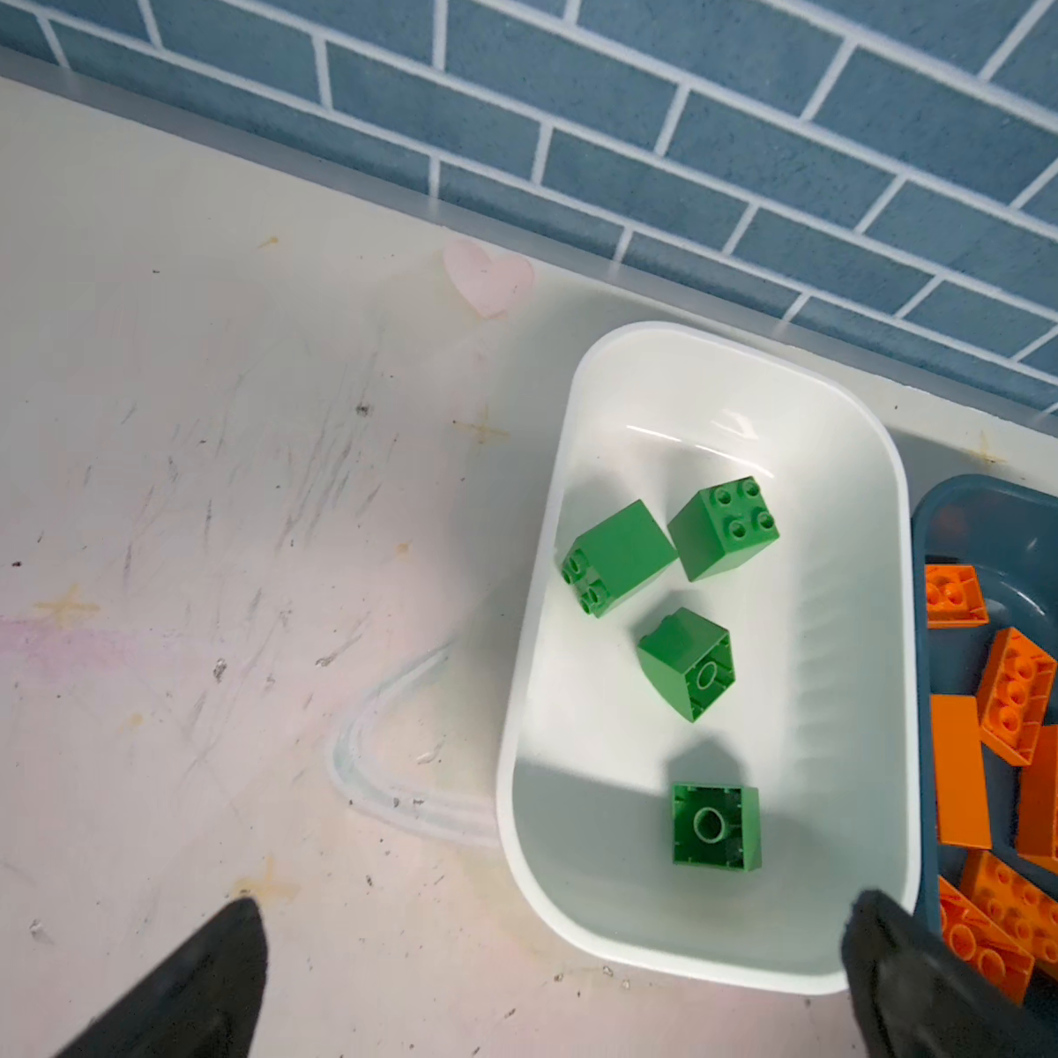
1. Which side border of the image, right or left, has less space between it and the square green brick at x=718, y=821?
right
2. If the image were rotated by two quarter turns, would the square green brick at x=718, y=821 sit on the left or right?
left
